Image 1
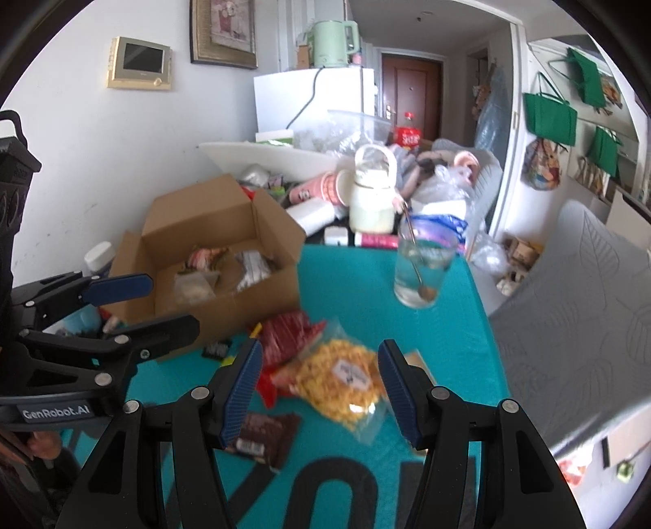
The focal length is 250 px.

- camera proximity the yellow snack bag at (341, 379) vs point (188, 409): point (188, 409)
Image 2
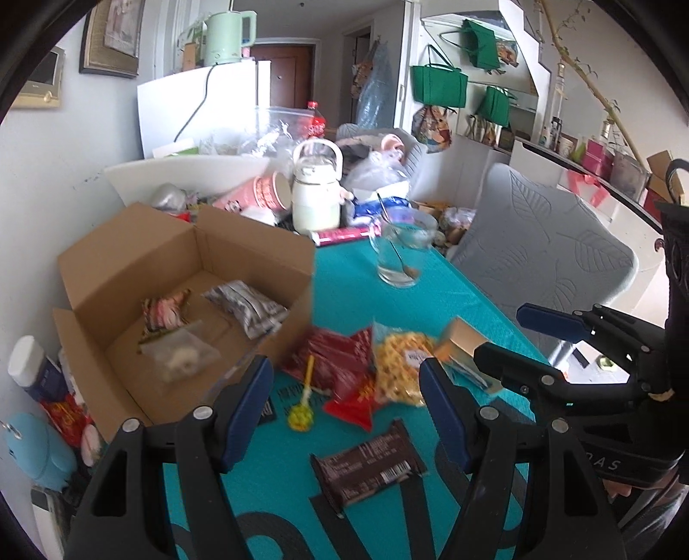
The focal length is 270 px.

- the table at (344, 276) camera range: 17 in
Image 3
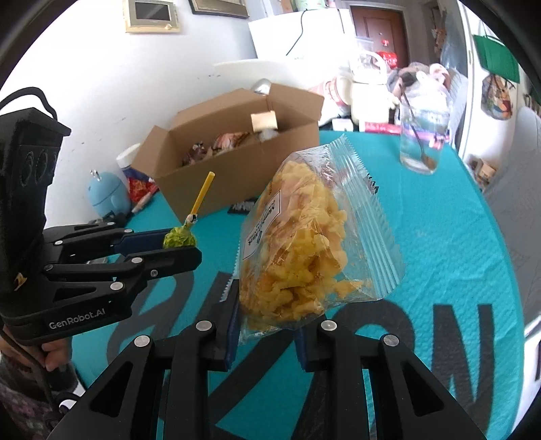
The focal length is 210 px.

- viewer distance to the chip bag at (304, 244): 3 in
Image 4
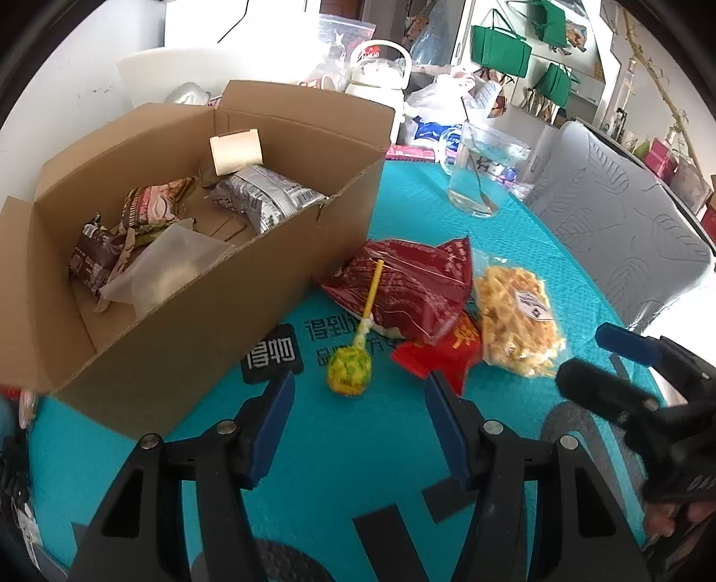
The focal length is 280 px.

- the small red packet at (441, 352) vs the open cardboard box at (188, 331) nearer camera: the open cardboard box
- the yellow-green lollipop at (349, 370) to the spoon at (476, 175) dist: 10 in
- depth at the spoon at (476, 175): 11 in
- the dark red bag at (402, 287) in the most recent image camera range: 6 in
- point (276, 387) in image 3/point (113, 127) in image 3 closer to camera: point (276, 387) in image 3
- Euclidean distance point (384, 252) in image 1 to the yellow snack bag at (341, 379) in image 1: 11 in
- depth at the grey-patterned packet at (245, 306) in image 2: 12 in
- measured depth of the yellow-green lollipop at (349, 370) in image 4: 5 in
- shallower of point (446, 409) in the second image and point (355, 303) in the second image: point (446, 409) in the second image
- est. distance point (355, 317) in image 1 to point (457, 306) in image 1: 7 in
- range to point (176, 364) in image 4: 4 in
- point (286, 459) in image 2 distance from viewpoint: 8 in
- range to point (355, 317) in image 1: 14 in
